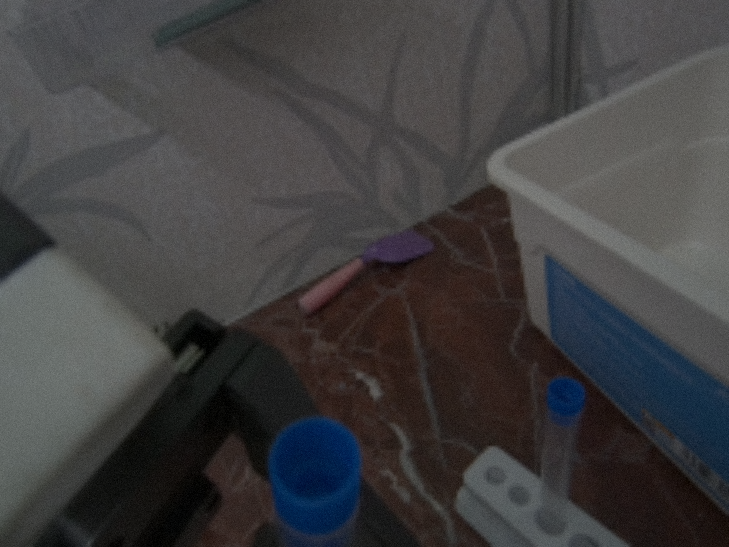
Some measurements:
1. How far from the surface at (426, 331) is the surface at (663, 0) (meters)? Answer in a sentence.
It's about 0.469 m.
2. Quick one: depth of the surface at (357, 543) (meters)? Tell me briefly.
0.082 m.
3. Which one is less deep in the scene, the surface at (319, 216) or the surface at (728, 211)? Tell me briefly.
Looks like the surface at (728, 211).
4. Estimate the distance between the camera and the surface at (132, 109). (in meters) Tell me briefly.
Approximately 0.508 m.
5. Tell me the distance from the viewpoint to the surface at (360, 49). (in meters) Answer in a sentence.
I'd say 0.597 m.
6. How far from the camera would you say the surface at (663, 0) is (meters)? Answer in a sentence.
I'd estimate 0.578 m.
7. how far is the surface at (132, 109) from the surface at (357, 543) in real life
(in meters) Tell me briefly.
About 0.573 m, straight-line.
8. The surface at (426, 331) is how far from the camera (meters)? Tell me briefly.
Somewhere near 0.489 m.
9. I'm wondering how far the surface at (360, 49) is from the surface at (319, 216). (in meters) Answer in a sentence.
They're about 0.227 m apart.
